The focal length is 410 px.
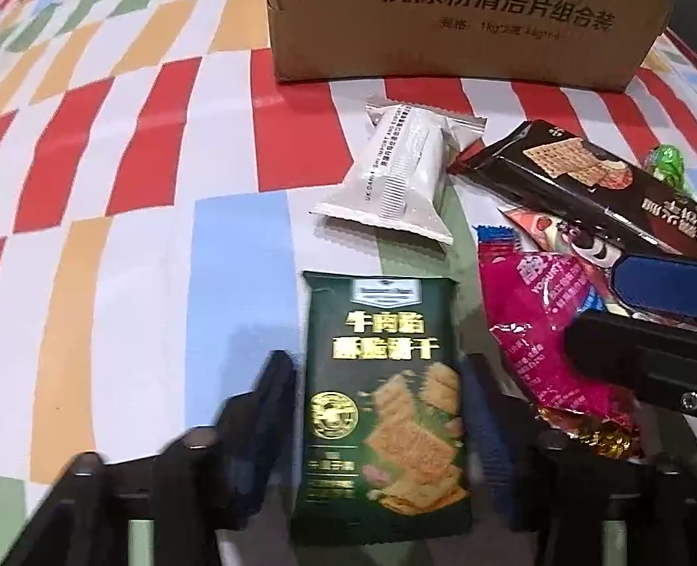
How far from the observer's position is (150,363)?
0.423 ft

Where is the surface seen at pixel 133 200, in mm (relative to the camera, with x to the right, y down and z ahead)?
(-96, -35, 160)

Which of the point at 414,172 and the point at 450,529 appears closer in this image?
the point at 450,529

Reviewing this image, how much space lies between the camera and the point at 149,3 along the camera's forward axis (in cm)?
26.0

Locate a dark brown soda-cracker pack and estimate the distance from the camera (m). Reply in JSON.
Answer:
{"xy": [587, 187], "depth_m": 0.133}

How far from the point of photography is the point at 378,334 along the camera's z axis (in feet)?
0.408

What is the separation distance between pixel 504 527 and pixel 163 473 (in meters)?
0.102

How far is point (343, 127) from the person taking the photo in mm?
181

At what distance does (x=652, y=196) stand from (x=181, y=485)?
0.605 feet

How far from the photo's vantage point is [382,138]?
143 millimetres

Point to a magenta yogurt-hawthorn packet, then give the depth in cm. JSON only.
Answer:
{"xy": [541, 332], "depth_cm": 10.1}

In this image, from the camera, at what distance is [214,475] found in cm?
7.2

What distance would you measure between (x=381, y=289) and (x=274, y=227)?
5.2 cm

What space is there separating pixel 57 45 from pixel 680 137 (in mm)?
498

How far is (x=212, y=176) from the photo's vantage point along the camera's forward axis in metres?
0.166

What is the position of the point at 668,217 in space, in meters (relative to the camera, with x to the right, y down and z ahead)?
(0.126, -0.024, 0.122)

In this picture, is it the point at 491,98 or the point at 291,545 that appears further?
the point at 491,98

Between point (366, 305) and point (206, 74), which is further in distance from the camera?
point (206, 74)

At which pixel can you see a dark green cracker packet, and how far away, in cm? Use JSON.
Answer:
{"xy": [382, 418], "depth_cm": 11.4}

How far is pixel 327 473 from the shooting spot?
4.25 inches

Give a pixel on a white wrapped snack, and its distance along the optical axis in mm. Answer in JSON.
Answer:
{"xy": [402, 174], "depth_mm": 137}

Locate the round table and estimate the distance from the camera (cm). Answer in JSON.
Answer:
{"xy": [84, 180], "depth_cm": 16.6}
